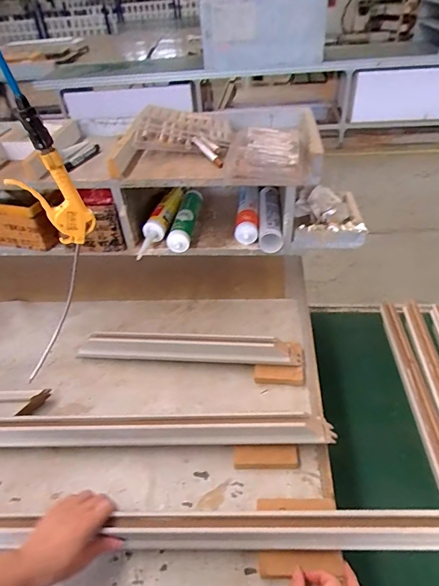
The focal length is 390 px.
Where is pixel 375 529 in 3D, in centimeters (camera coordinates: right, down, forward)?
(19.7, 29.8, 48.7)

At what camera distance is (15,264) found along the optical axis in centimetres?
105.5

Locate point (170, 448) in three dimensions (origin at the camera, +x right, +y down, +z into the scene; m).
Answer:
(-0.081, 0.258, 0.644)

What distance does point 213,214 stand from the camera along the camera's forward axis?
1.007m

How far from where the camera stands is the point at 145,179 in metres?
0.785

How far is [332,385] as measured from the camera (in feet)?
3.309

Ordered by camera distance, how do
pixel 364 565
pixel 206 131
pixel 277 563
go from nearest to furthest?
pixel 277 563 < pixel 364 565 < pixel 206 131

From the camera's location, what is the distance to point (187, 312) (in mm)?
928

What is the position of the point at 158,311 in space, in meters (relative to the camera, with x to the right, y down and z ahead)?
(-0.145, 0.045, 0.927)

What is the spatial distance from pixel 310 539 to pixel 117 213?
673 mm

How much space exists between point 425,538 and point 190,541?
0.297m

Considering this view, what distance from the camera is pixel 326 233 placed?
796mm

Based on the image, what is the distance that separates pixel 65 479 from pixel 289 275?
67.0 centimetres

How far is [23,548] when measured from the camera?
1.528 feet

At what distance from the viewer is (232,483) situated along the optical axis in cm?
60.3

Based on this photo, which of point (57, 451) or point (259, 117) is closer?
point (57, 451)

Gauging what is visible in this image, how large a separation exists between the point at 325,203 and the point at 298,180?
6.89 inches

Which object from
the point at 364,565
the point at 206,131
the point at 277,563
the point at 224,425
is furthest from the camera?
the point at 206,131

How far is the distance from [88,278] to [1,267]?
22.8cm

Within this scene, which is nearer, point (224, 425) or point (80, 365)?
point (224, 425)

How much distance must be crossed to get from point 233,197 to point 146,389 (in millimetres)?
566

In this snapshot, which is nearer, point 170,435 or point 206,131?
point 170,435

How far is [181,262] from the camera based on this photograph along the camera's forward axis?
110.9cm
